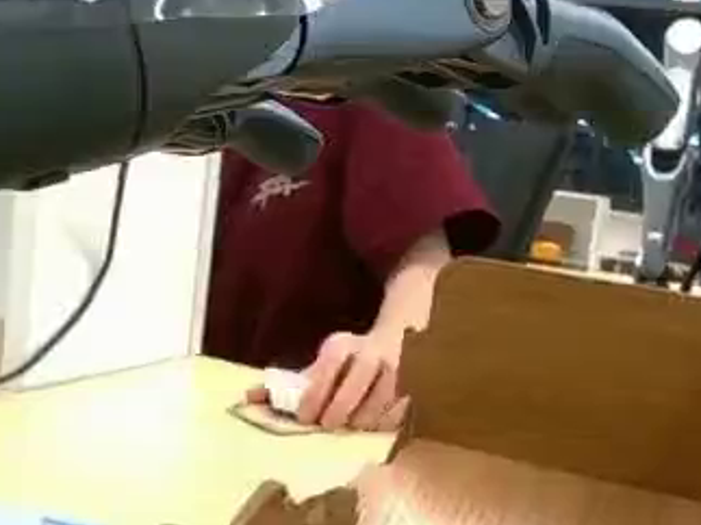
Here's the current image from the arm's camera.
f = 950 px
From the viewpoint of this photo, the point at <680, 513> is 9.7 inches away.
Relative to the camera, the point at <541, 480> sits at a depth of 10.3 inches.
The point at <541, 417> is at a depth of 10.5 inches.
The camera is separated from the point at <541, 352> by 10.5 inches.
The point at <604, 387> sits 10.2 inches from the camera.
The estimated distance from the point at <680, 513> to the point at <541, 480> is 1.5 inches.
